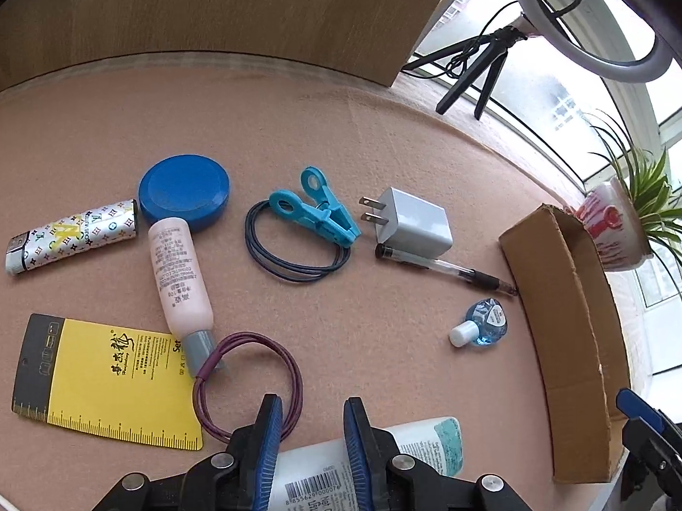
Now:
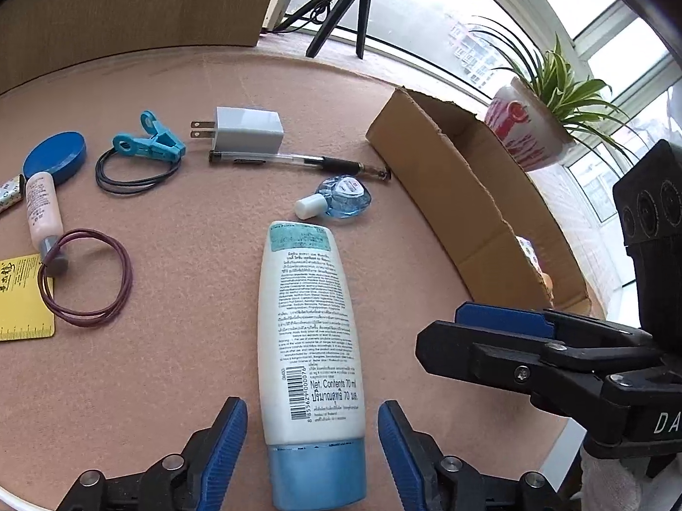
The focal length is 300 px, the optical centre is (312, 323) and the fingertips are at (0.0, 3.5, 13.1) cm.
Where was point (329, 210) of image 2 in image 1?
[477, 338]
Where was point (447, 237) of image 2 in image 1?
[546, 364]
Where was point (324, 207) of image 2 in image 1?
[475, 336]
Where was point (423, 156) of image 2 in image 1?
[551, 284]
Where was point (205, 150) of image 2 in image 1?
[370, 236]
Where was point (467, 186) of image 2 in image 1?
[582, 329]
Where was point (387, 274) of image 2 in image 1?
[502, 405]
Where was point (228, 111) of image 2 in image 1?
[403, 198]
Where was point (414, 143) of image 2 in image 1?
[547, 269]
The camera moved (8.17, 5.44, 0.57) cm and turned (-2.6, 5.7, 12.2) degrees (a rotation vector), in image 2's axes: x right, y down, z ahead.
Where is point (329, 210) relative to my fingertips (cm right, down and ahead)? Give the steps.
Match in image 1: (477, 338)
Lens distortion: too large to triangulate
Estimated depth ≈ 18.6 cm
Right of the camera ≈ 1.1 cm
Down from the camera ≈ -7.4 cm
From the fingertips = (right, down, depth) - fingertips = (1.1, -7.4, 18.6) - (0.0, 3.5, 13.1) = (1.1, -10.9, 5.5) cm
If I closed now, would that point be between the fingertips? no
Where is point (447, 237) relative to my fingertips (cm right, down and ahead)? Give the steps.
Match in image 1: (546, 364)
Lens distortion: too large to triangulate
Estimated depth ≈ 22.2 cm
Right of the camera ≈ 11.2 cm
Down from the camera ≈ -7.1 cm
From the fingertips = (right, down, depth) - fingertips = (11.2, -7.1, 22.2) - (0.0, 3.5, 13.1) = (11.2, -10.6, 9.1) cm
If I closed now, would that point be between the fingertips? no
